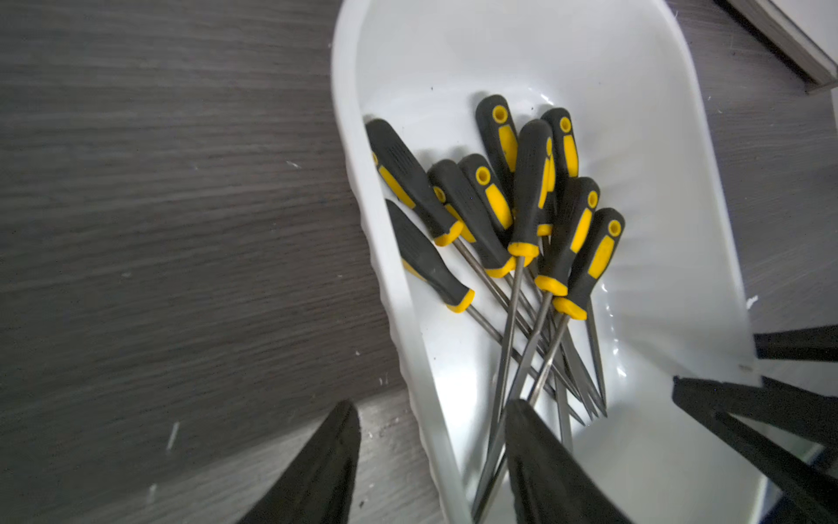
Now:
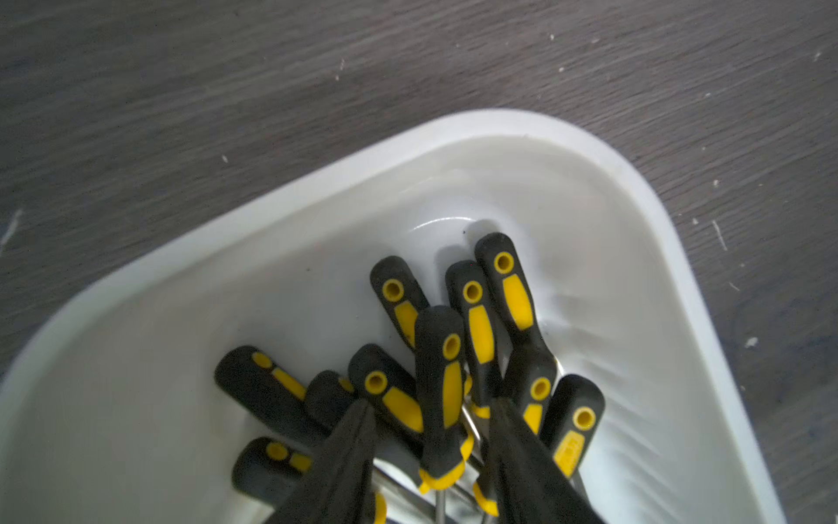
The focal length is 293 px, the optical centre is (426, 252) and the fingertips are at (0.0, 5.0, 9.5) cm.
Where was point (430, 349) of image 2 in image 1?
[536, 145]
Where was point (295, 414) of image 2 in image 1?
[424, 180]
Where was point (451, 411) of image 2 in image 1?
[543, 194]
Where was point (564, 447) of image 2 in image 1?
[601, 246]
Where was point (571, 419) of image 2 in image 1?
[606, 227]
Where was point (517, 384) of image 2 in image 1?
[578, 190]
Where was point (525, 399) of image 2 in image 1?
[584, 200]
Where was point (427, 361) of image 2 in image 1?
[534, 152]
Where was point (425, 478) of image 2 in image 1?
[516, 247]
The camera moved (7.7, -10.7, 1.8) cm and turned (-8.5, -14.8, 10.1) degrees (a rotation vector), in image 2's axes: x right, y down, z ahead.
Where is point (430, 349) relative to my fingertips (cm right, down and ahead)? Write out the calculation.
In image 1: (536, 145)
Lens distortion: small
Corrected for the turn = (536, 145) rotated by (8.5, 14.8, -10.1) degrees = (616, 42)
Shift in y = 42 - 349 = -307 px
Pixels from centre = 42 - 252 = -210 px
Depth = (focal length * move down - pixels from centre * move ahead) / shift = (293 * (-10.7) - (-210) * 1.8) / (-307) = (-3135.1 - (-378)) / (-307) = -2757.1 / (-307) = 9.0 cm
Right of the camera ~ 0.1 cm
Down from the camera ~ 2.8 cm
From the fingertips = (right, down, depth) - fingertips = (0.1, 2.8, 9.0) - (0.0, 5.0, 9.5) = (0.1, -2.2, -0.5) cm
Between the fingers? no
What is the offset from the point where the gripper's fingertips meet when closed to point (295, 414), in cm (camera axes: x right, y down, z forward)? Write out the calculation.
In image 1: (424, 180)
Lens distortion: small
Corrected for the turn = (424, 180) rotated by (8.5, 14.8, -10.1) degrees = (485, 124)
Shift in y = 124 - 414 = -290 px
Pixels from centre = 124 - 252 = -128 px
Depth = (focal length * move down - pixels from centre * move ahead) / shift = (293 * (-10.7) - (-128) * 1.8) / (-290) = (-3135.1 - (-230.4)) / (-290) = -2904.7 / (-290) = 10.0 cm
Right of the camera ~ -4.5 cm
Down from the camera ~ 5.2 cm
From the fingertips = (right, down, depth) - fingertips = (-4.5, 5.2, 10.0) - (0.0, 5.0, 9.5) = (-4.5, 0.2, 0.5) cm
Between the fingers? maybe
